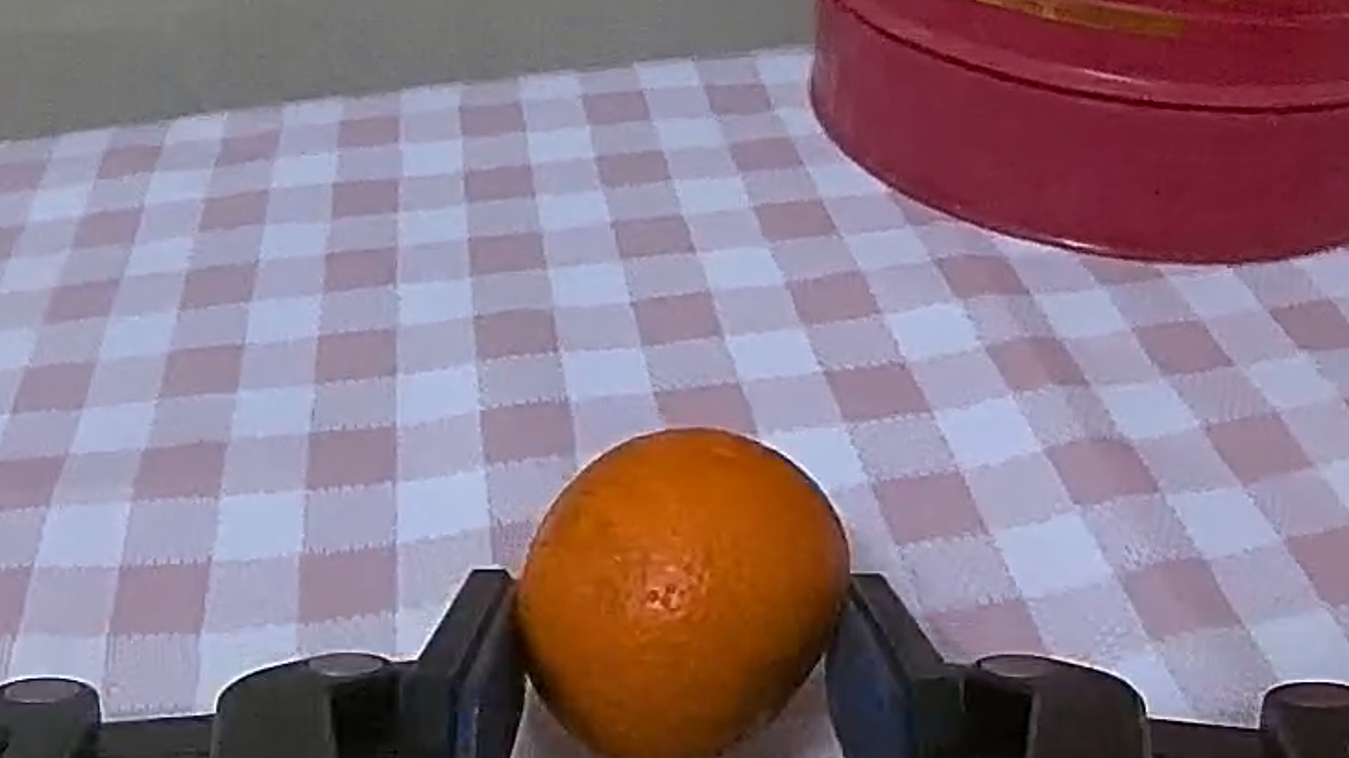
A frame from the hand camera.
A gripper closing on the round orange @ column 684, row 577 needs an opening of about 3.1 cm.
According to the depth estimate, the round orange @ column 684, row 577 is 13.2 cm from the camera.
